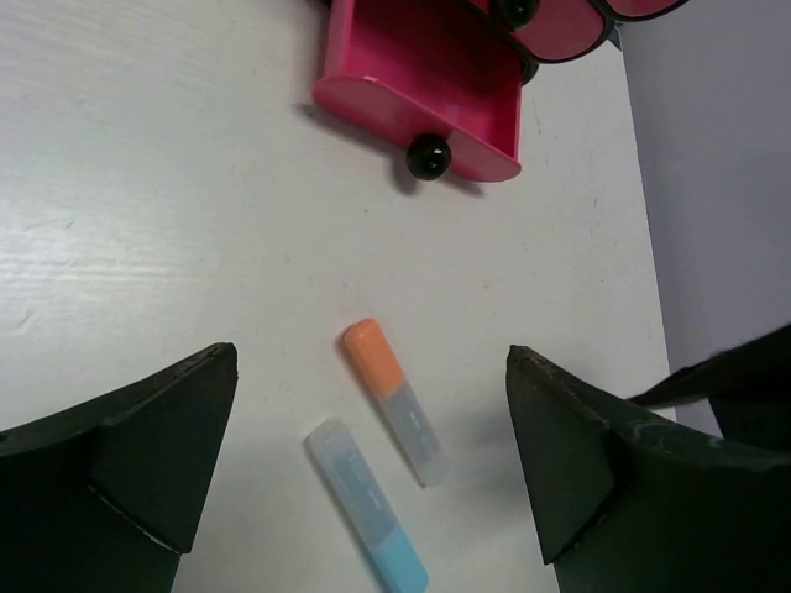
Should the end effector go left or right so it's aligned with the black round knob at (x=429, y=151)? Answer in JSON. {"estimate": "right"}
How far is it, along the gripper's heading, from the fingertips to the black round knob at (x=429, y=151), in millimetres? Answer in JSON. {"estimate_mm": 195}
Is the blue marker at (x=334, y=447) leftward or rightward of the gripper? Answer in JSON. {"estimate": "left"}
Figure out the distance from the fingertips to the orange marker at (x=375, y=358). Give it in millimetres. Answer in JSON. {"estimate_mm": 133}
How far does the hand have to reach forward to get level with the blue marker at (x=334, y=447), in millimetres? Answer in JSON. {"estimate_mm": 22}
